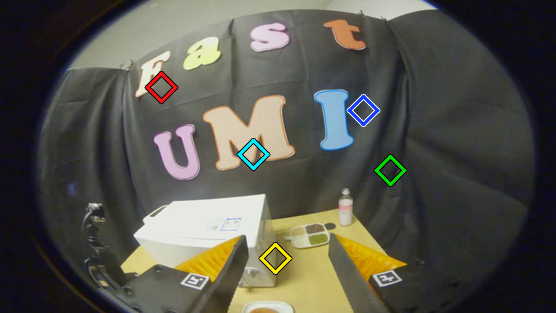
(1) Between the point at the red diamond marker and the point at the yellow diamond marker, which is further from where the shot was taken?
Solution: the point at the red diamond marker
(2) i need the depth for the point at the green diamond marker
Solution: 73.6 centimeters
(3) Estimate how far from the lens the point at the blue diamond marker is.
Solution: 68.4 centimeters
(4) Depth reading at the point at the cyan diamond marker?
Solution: 73.2 centimeters
